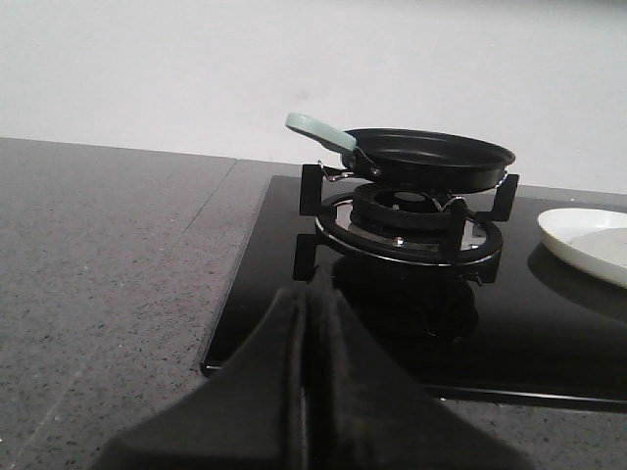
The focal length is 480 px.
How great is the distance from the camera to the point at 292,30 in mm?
668

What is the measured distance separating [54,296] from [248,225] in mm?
190

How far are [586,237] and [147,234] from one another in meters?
0.43

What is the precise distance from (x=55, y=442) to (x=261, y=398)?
187 mm

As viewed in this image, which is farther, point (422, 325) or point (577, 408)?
point (422, 325)

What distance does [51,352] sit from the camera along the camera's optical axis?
26.2 centimetres

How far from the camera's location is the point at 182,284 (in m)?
0.34

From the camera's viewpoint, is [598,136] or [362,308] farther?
[598,136]

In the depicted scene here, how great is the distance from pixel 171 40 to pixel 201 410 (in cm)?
69.1

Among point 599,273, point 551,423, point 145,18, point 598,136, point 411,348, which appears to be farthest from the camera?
point 598,136

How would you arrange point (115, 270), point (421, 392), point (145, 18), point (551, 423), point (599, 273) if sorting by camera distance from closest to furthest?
1. point (421, 392)
2. point (551, 423)
3. point (115, 270)
4. point (599, 273)
5. point (145, 18)

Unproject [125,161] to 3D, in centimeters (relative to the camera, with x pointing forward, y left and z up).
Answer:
(66.2, 25.8, 7.2)

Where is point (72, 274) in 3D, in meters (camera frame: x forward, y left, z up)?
(0.345, 0.173, -0.044)

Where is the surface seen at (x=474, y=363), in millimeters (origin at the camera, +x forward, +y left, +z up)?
(278, -92, -86)

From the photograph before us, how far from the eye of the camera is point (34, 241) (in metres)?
0.39

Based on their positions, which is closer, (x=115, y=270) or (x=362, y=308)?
(x=362, y=308)

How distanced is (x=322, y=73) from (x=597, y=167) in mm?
437

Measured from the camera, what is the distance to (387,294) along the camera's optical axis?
13.74 inches

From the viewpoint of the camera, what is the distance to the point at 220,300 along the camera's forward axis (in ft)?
1.07

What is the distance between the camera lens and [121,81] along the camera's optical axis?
69.2cm

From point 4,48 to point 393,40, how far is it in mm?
544

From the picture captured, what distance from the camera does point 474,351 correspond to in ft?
0.95

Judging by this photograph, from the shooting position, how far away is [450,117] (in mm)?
708
